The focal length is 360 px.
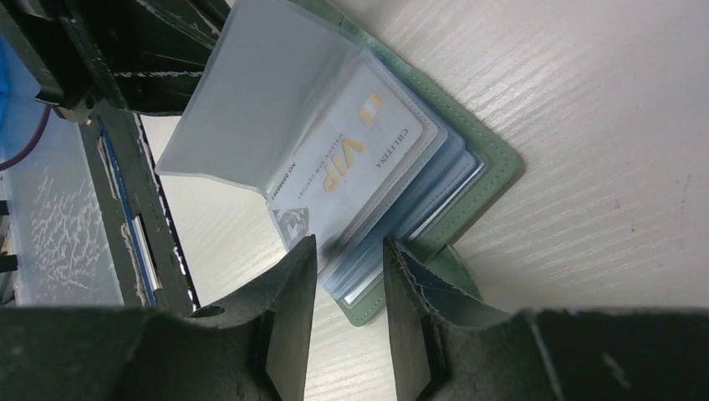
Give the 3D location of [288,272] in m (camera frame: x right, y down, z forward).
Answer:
(-0.018, 0.020, 0.100)

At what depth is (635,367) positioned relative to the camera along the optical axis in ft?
0.099

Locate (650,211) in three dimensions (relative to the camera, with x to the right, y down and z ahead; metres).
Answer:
(0.087, 0.003, 0.105)

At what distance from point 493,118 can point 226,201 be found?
0.172m

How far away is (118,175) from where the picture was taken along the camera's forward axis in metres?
0.337

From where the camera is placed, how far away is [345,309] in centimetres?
16.9

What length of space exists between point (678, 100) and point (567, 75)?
30mm

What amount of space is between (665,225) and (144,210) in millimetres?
339

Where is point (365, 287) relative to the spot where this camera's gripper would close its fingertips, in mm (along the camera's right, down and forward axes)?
(7, 22, 12)

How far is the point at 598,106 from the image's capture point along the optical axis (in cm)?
11.2

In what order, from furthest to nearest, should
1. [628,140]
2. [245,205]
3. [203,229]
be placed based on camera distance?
1. [203,229]
2. [245,205]
3. [628,140]

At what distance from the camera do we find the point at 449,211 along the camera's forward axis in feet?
0.449

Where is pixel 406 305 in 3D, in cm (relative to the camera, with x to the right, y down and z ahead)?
(1.2, 2.4, 8.3)

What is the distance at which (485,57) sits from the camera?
13.2 cm

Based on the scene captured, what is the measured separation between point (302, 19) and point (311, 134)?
0.045 meters

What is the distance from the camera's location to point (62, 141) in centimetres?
43.6

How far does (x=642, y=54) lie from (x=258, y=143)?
13.7 centimetres

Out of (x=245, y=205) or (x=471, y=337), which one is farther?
(x=245, y=205)

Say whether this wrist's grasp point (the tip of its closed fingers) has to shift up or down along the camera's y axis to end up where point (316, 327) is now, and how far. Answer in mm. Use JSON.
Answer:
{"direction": "down", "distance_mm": 49}

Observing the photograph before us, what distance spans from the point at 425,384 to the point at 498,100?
0.339 ft

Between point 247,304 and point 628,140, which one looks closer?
point 247,304

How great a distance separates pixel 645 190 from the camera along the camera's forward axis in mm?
105

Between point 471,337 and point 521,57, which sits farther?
point 521,57

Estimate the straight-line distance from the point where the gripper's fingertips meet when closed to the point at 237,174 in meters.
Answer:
0.060

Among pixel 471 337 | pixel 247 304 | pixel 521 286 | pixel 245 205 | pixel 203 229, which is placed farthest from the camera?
pixel 203 229

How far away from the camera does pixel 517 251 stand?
12.8 cm

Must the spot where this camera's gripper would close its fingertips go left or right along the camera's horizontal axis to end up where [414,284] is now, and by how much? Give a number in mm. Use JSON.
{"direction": "right", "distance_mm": 17}
